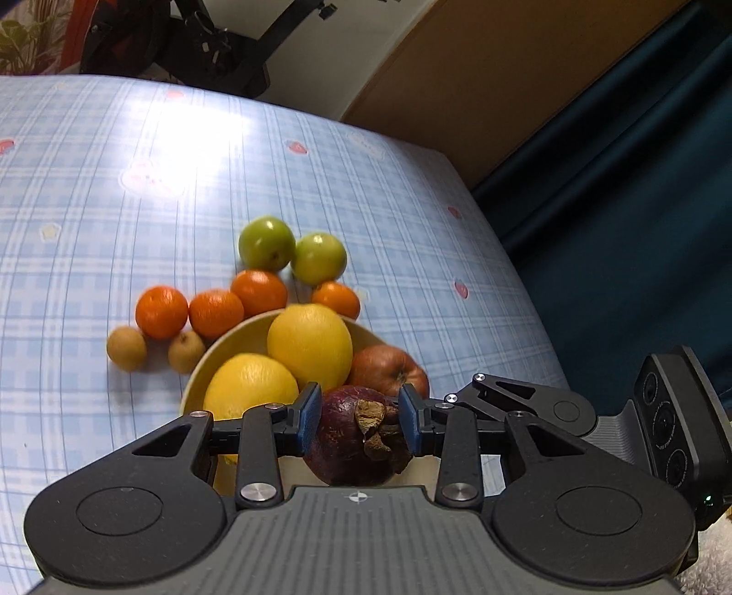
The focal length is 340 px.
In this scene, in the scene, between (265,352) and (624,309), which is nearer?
(265,352)

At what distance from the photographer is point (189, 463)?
0.063 metres

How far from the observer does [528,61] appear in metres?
0.448

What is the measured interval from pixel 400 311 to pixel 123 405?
23.4cm

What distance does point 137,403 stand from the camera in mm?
153

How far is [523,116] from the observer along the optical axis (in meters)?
0.543

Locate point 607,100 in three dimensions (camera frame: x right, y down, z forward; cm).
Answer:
(44.6, -39.3, 44.6)

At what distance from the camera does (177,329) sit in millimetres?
181

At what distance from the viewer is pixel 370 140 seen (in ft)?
1.505

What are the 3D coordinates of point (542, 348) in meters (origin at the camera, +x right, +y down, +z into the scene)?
(0.246, 0.059, 0.452)

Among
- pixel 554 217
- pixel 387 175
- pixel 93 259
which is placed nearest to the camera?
pixel 93 259

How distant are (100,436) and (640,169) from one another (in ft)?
2.421

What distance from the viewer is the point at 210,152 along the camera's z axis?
27.1cm

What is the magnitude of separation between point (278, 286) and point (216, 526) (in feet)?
0.605

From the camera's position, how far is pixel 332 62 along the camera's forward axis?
922mm

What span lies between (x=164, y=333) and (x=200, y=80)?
0.980 meters

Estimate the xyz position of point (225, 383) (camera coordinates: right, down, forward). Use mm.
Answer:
(-75, 39, 163)

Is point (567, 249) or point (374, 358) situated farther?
point (567, 249)

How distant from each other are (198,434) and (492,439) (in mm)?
80

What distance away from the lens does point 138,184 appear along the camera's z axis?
0.213 meters

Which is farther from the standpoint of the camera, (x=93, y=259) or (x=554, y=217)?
(x=554, y=217)

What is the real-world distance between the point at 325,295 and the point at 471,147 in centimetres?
54.3

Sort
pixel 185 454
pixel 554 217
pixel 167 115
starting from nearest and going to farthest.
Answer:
1. pixel 185 454
2. pixel 167 115
3. pixel 554 217
